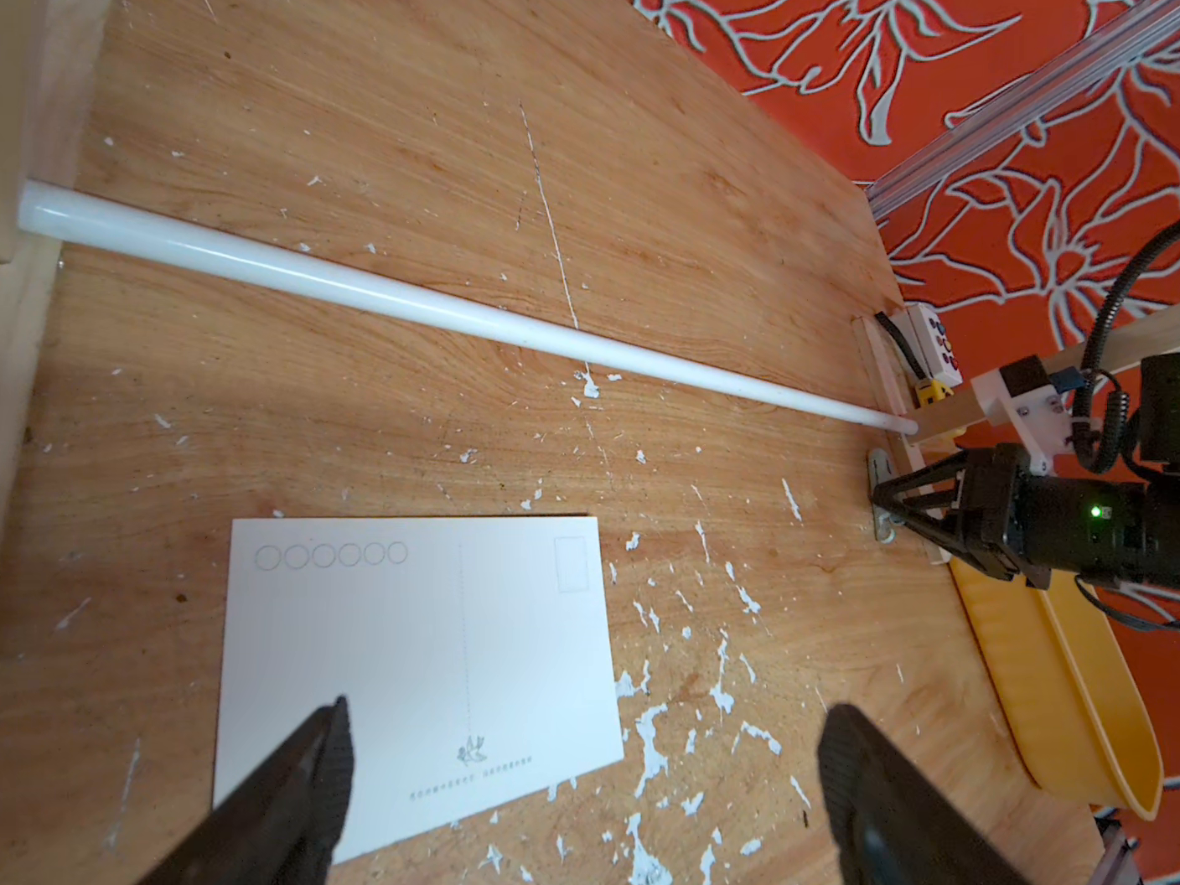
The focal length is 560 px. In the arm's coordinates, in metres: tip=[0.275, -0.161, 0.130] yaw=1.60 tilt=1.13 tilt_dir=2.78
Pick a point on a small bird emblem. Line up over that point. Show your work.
Small bird emblem: at (471, 747)
Spot straight below the gripper: (355, 744)
Gap right in the image ≈ 0.040 m
Gap up in the image ≈ 0.000 m
Image right, in the arm's axes = (cos(yaw), sin(yaw)) = (cos(1.60), sin(1.60)) = (-0.029, 1.000)
Image up, in the arm's axes = (-sin(yaw), cos(yaw)) = (-1.000, -0.029)
Move = gap right * image right + gap up * image up = 0.040 * (-0.029, 1.000) + 0.000 * (-1.000, -0.029) = (-0.001, 0.040) m
Target = tip + move = (0.275, -0.161) + (-0.001, 0.040) = (0.274, -0.121) m
Length of the move = sqrt((-0.001)^2 + 0.040^2) = 0.040 m
Lined up to begin with (within 0.02 m)? 0.040 >= 0.02, so no
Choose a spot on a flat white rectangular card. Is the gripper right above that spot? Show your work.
Flat white rectangular card: at (416, 675)
Spot straight below the gripper: (355, 744)
Gap right in the image ≈ 0.017 m
Gap up in the image ≈ 0.020 m
Image right, in the arm's axes = (cos(yaw), sin(yaw)) = (cos(1.60), sin(1.60)) = (-0.029, 1.000)
Image up, in the arm's axes = (-sin(yaw), cos(yaw)) = (-1.000, -0.029)
Move = gap right * image right + gap up * image up = 0.017 * (-0.029, 1.000) + 0.020 * (-1.000, -0.029) = (-0.020, 0.016) m
Target = tip + move = (0.275, -0.161) + (-0.020, 0.016) = (0.255, -0.145) m
Length of the move = sqrt((-0.020)^2 + 0.016^2) = 0.026 m
Lined up (within 0.02 m)? 0.026 >= 0.02, so no
